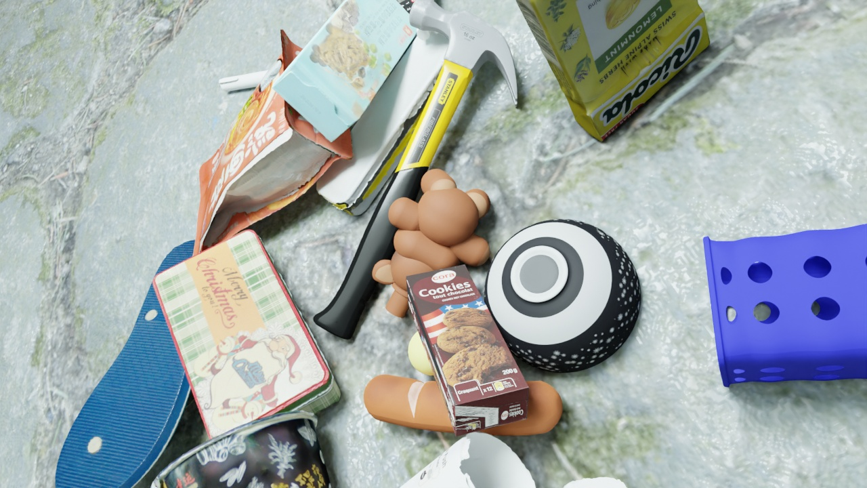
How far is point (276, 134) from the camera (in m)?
0.636
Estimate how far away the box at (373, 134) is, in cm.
62.8
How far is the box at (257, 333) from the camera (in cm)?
58.4
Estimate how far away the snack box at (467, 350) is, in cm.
46.8
